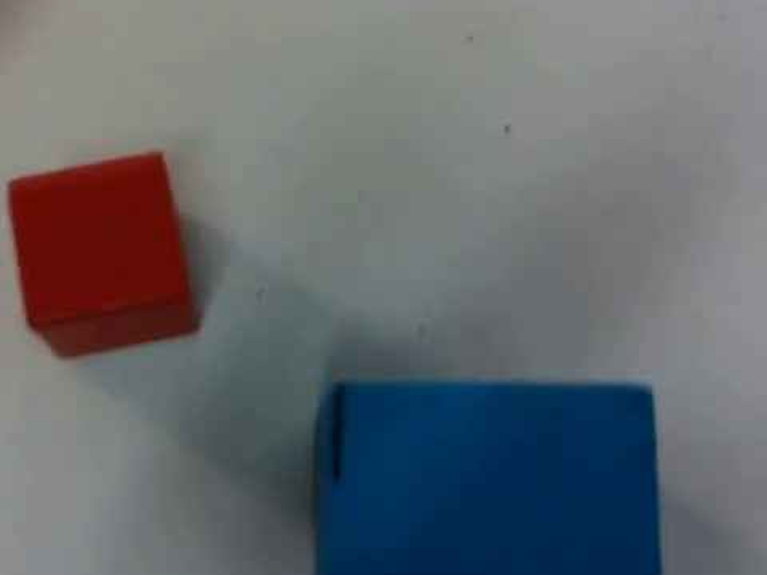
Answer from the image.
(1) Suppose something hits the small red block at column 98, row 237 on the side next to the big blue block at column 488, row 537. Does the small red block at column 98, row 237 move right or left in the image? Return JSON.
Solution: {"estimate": "left"}
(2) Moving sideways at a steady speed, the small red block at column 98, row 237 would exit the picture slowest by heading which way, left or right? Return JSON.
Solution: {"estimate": "right"}
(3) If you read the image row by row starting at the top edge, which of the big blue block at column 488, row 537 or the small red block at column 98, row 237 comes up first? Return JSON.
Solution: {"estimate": "the small red block"}
